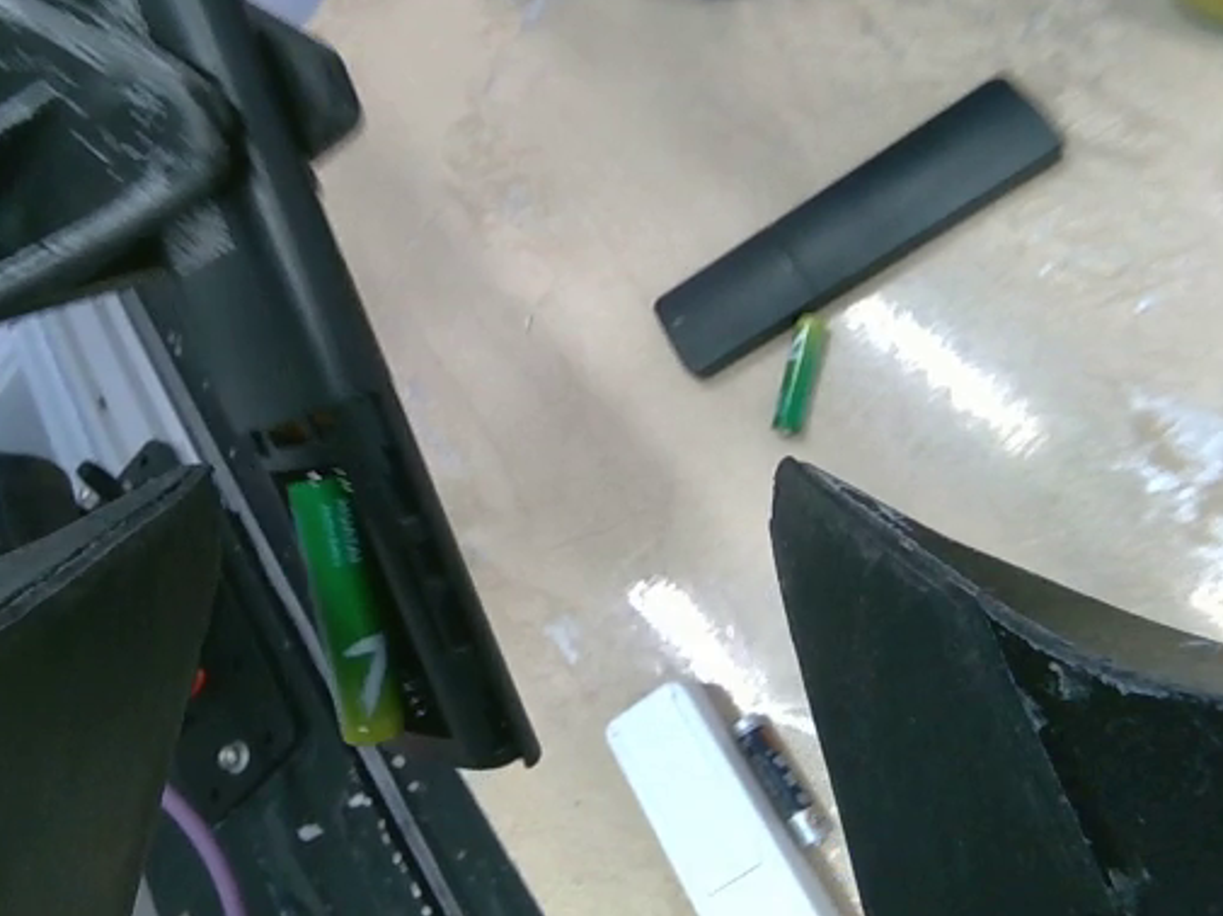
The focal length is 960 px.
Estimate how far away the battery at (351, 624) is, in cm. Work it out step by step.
True size ≈ 4.4 cm
Endpoints: (317, 476), (379, 743)
Apparent size = sqrt((379 - 317)^2 + (743 - 476)^2) = 274 px
Distance from the camera = focal length * true size / apparent size = 960 * 4.4 / 274 = 15.4 cm
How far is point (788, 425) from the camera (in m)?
0.340
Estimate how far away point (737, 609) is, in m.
0.338
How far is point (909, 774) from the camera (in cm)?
9.8
